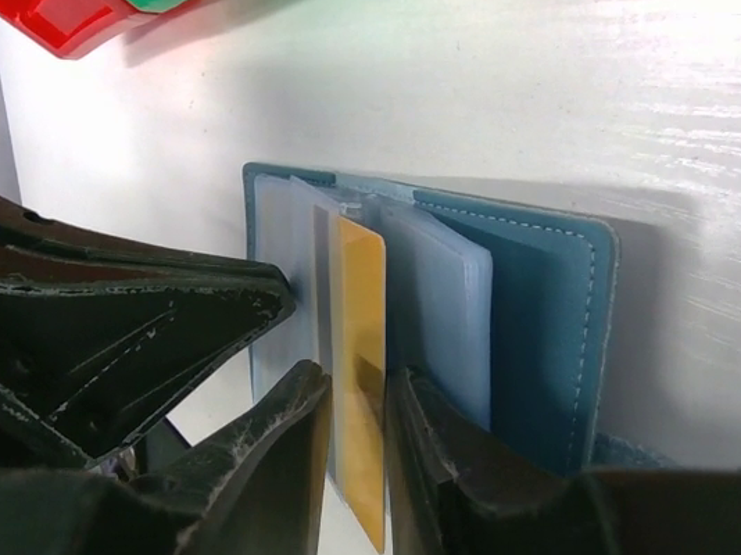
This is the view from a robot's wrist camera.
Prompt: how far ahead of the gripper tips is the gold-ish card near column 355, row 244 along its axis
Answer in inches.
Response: Roughly 0.9 in

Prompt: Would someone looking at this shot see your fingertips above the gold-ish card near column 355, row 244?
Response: No

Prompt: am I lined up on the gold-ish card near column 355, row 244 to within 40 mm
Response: Yes

